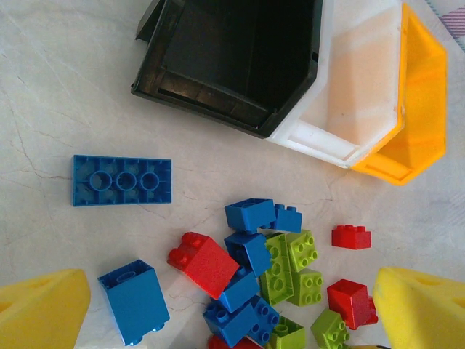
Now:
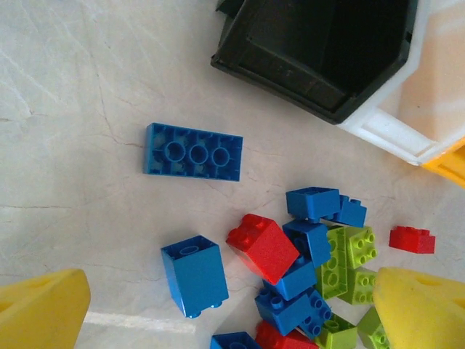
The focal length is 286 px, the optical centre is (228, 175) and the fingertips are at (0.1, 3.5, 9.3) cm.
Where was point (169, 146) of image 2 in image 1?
[94, 176]
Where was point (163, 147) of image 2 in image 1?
[88, 178]
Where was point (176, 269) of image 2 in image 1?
[110, 298]
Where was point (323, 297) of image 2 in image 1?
[270, 303]
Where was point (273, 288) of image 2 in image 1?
[218, 302]
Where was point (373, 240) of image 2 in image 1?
[313, 242]
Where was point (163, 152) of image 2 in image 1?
[88, 182]
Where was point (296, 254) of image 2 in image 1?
[236, 267]
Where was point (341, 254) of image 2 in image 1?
[285, 259]
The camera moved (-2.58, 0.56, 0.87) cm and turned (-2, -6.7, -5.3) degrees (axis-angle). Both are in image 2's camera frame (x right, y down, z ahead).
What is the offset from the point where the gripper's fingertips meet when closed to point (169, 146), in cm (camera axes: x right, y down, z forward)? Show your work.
Match in image 1: (94, 176)
Lens distortion: small
Corrected for the turn = (94, 176) rotated by (2, 6.7, 5.3) degrees = (134, 156)
Shift in x = 134 - 169 = -35 px
Pixels from centre = 134 - 228 = -94 px
Depth = (focal length * move right - pixels from centre * move ahead) / shift = (286 * (-2.58) - (-94) * 0.87) / (-35) = (-737.88 - (-81.78)) / (-35) = -656.1 / (-35) = 18.7 cm
Right of the camera = (x - centre x) * depth / focal length = (169 - 228) * 18.7 / 286 = -3.9 cm
Down from the camera = (y - centre y) * depth / focal length = (146 - 175) * 18.7 / 286 = -1.9 cm
Offset = (right, down, depth) - fingertips = (-3.9, -1.9, 18.7) - (0.1, 3.5, 9.3) = (-4.0, -5.4, 9.4) cm
Between the fingers? no
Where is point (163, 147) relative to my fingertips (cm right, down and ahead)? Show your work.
Match in image 1: (88, 178)
Lens distortion: small
Corrected for the turn = (88, 178) rotated by (2, 6.7, 5.3) degrees = (128, 157)
Shift in x = 128 - 163 = -35 px
Pixels from centre = 128 - 228 = -100 px
Depth = (focal length * move right - pixels from centre * move ahead) / shift = (286 * (-2.58) - (-100) * 0.87) / (-35) = (-737.88 - (-87)) / (-35) = -650.88 / (-35) = 18.6 cm
Right of the camera = (x - centre x) * depth / focal length = (163 - 228) * 18.6 / 286 = -4.2 cm
Down from the camera = (y - centre y) * depth / focal length = (147 - 175) * 18.6 / 286 = -1.8 cm
Offset = (right, down, depth) - fingertips = (-4.2, -1.8, 18.6) - (0.1, 3.5, 9.3) = (-4.3, -5.3, 9.3) cm
Between the fingers? no
